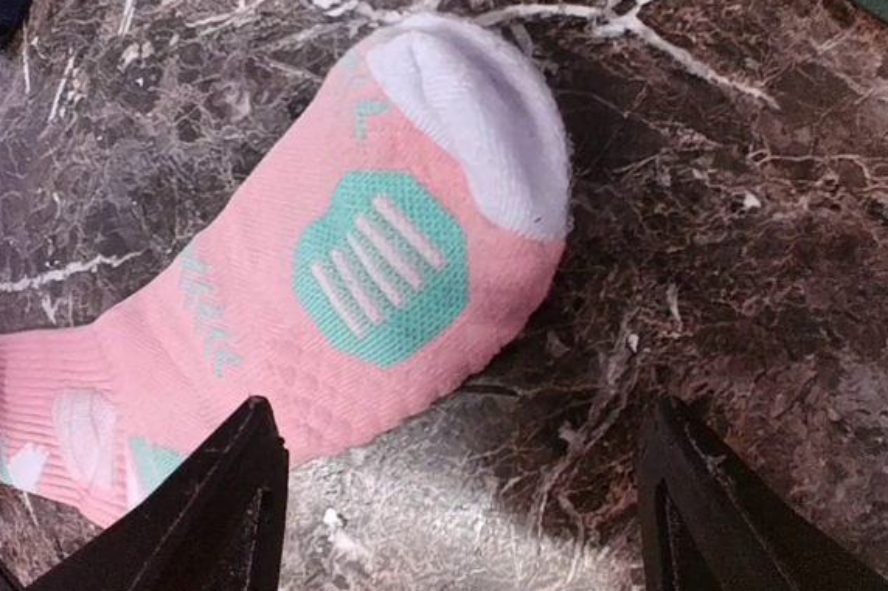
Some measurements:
Question: If the hand keeps moving straight where it points, how far until the fingertips are level with the sock near (385, 250)?
Answer: 52 mm

Question: how much left or right till im lined up with the sock near (385, 250)
Answer: left: 19 mm

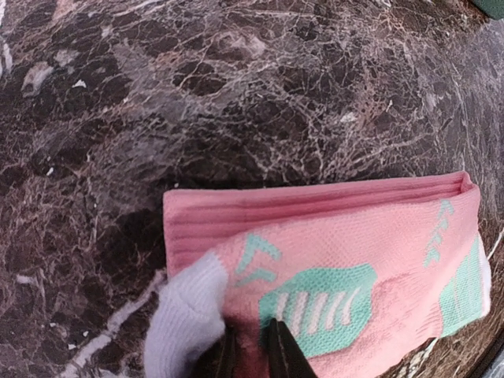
Question: If the hand keeps moving straight where it points, how far until the fingertips are level with the ribbed pink fabric near (383, 224)?
Answer: 27 mm

Question: how much left or right till im lined up with the ribbed pink fabric near (383, 224)
Answer: right: 56 mm

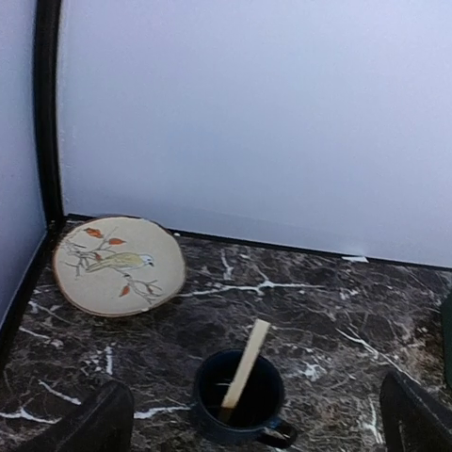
Question: If the hand keeps moving straight where it points, how far until the fingertips are level with the dark blue cup near (261, 427)?
Answer: 97 mm

Question: how much left or right till im lined up with the dark blue cup near (261, 427)
Answer: right: 8 mm

